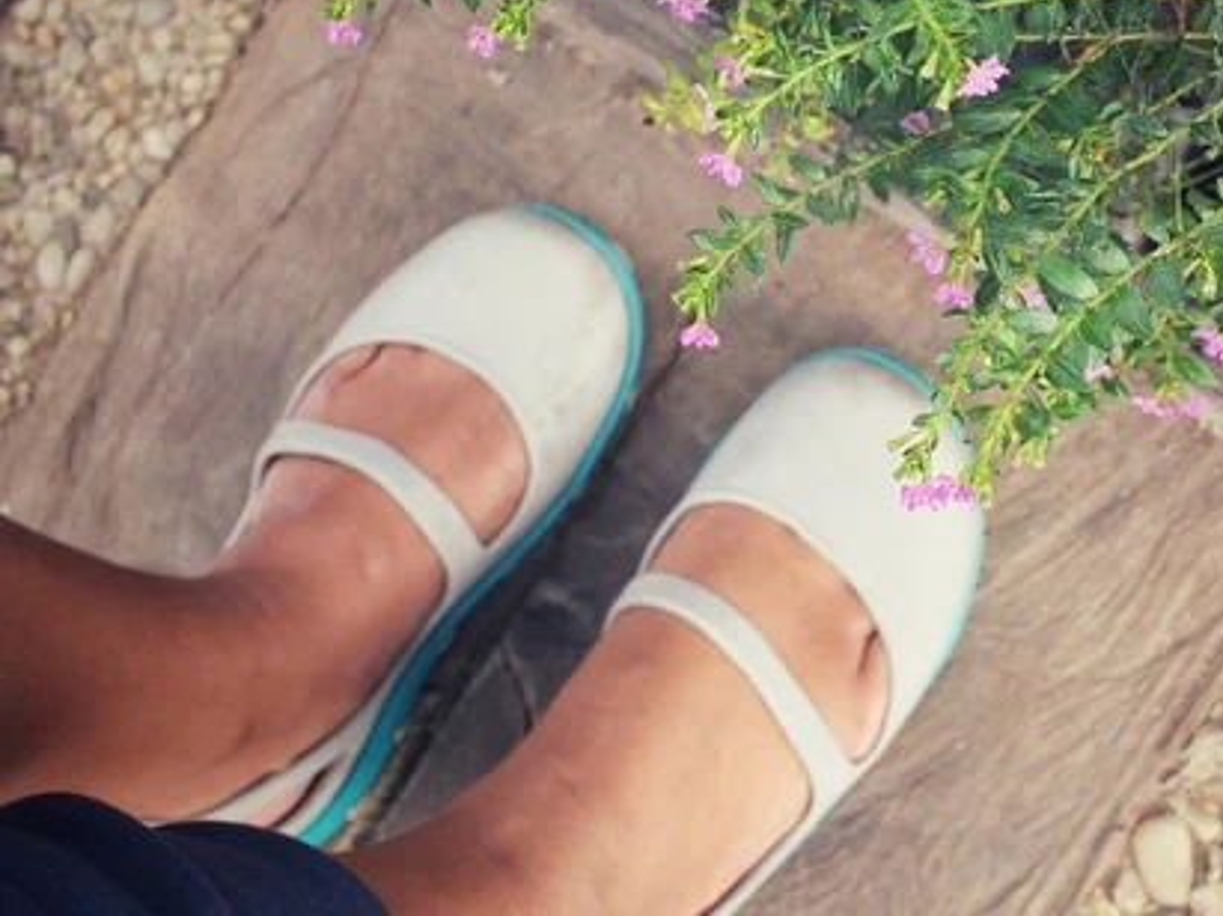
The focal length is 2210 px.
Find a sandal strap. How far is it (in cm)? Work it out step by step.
Pixel: (754, 670)
Edges: (656, 575), (852, 777)
Span in pixels = sqrt((852 - 656)^2 + (777 - 575)^2) = 281 px
Real span: about 8.8 cm
Distance from the camera = focal length * real span / span in pixels = 2210 * 8.8 / 281 = 69.2 cm
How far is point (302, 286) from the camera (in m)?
0.77
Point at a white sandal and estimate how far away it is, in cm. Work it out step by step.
Pixel: (563, 420)
Edges: (296, 831), (563, 212)
Span in pixels = sqrt((563 - 296)^2 + (831 - 212)^2) = 674 px
Real span: about 22.1 cm
Distance from the camera = focal length * real span / span in pixels = 2210 * 22.1 / 674 = 72.5 cm
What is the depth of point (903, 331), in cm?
72.0
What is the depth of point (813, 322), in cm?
72.5
